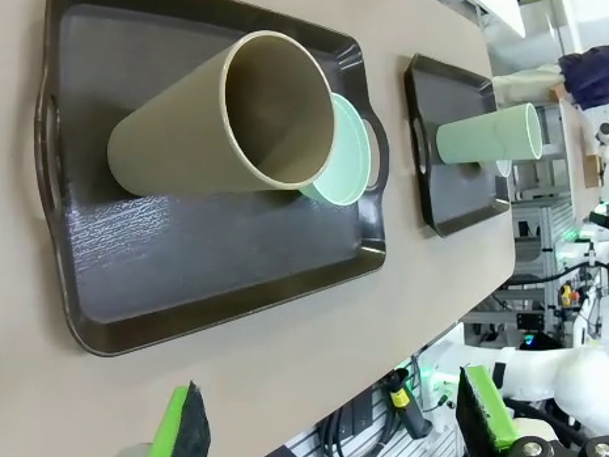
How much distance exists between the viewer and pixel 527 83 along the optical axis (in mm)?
2435

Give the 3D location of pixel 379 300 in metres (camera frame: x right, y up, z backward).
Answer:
(0.097, -0.094, -0.610)

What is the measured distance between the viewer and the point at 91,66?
327 millimetres

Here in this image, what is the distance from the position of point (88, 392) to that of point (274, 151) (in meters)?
0.224

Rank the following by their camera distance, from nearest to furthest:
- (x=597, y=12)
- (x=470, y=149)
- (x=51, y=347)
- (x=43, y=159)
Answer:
(x=43, y=159), (x=51, y=347), (x=470, y=149), (x=597, y=12)

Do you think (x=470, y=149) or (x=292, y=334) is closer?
(x=292, y=334)

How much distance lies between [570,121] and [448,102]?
5.476 ft

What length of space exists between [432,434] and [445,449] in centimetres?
11.5

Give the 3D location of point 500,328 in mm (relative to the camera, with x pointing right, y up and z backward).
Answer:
(1345, -688, -3031)

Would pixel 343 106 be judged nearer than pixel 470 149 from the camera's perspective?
Yes

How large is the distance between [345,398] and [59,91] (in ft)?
1.476

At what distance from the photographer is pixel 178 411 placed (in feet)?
0.378

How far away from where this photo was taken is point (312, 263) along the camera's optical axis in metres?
0.508

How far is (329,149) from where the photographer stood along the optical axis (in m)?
0.277

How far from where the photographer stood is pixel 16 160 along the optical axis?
0.933 feet

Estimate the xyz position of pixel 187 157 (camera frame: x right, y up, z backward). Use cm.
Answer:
(-6.5, 3.9, -25.7)

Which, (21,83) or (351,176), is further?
(351,176)

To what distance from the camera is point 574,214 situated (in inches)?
78.21

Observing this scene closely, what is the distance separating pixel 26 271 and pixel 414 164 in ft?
1.841

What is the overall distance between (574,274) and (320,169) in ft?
8.405

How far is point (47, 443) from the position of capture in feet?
0.936

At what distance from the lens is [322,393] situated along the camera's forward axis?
0.518 meters

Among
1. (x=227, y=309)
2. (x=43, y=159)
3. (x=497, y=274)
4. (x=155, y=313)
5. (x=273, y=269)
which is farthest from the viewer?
(x=497, y=274)
